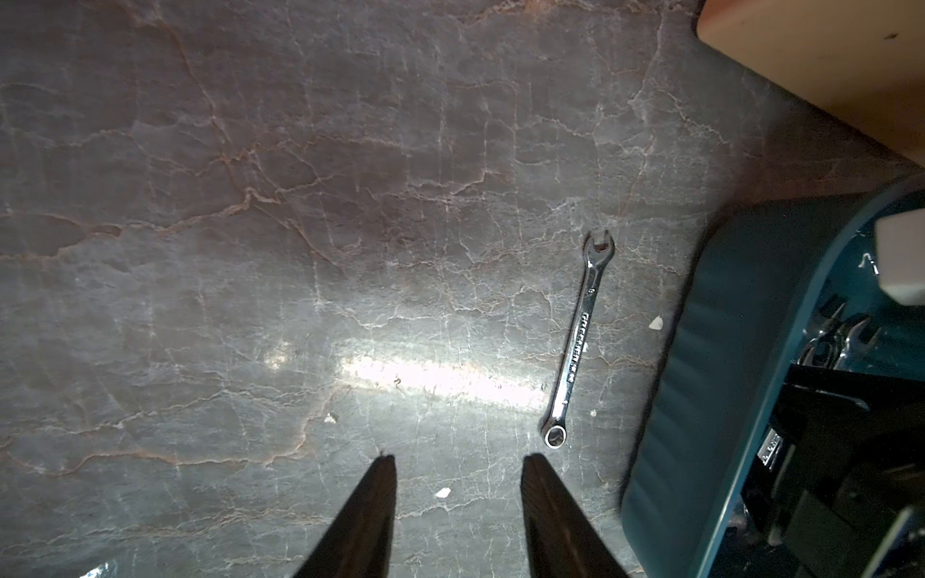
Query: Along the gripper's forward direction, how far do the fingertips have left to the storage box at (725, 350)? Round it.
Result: 6 centimeters
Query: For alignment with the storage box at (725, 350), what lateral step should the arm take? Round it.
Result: 13 centimeters to the right
